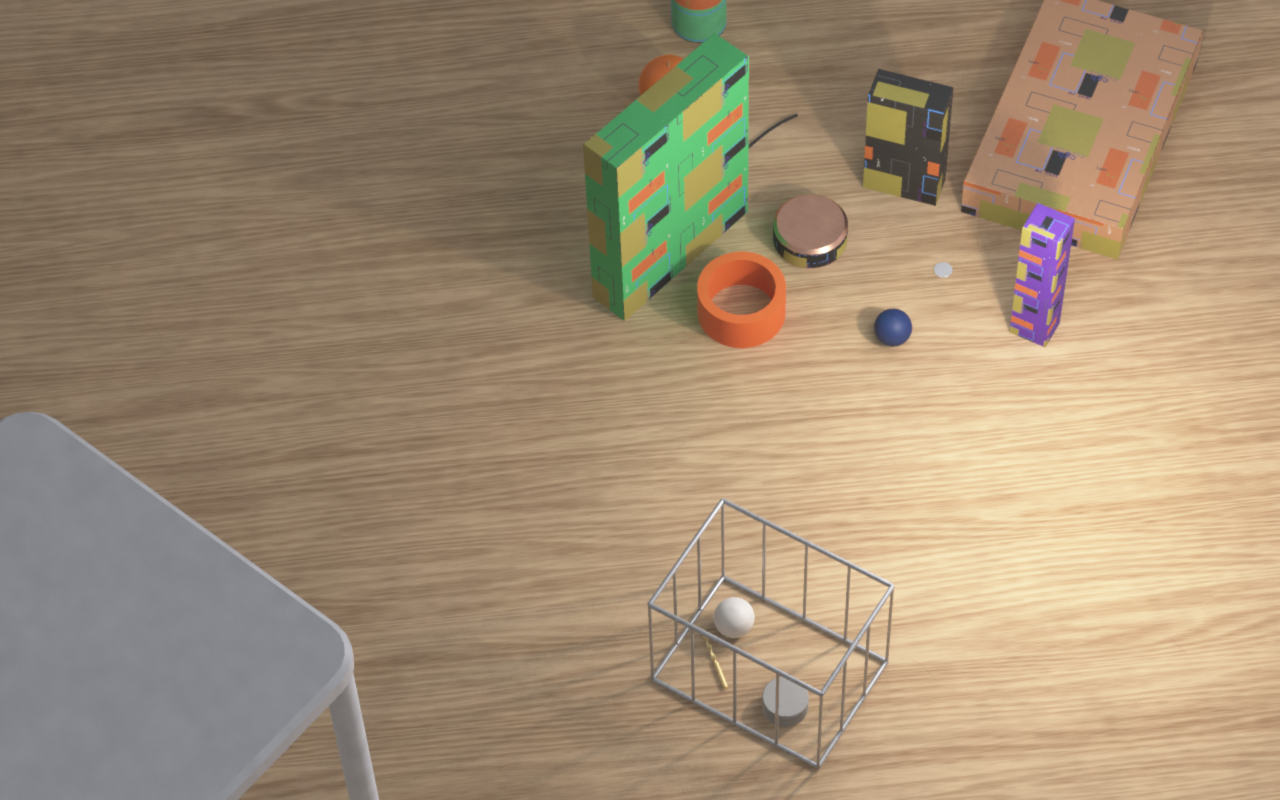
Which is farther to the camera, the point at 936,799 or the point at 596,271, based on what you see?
the point at 596,271

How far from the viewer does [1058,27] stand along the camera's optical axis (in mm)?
3778

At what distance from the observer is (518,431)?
3.555 metres

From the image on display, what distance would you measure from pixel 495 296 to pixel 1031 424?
0.621 m

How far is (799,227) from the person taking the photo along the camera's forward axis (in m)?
3.657

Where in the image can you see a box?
(668, 176)

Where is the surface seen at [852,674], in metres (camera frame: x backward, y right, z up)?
(-3.376, 0.222, -0.287)

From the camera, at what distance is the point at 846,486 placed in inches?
137.97

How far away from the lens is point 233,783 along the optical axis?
2811 mm

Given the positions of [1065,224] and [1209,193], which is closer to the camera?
[1065,224]

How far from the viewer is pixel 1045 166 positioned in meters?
3.665

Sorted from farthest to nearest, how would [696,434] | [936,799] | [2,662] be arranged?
[696,434] → [936,799] → [2,662]

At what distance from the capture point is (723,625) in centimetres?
337.6

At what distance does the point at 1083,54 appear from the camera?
375.5cm

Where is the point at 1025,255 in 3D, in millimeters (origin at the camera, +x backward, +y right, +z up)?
(-3484, 416, 156)

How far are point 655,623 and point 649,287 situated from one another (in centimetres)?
42.1

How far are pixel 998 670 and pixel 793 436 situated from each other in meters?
0.360

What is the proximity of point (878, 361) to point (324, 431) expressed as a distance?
2.031 feet
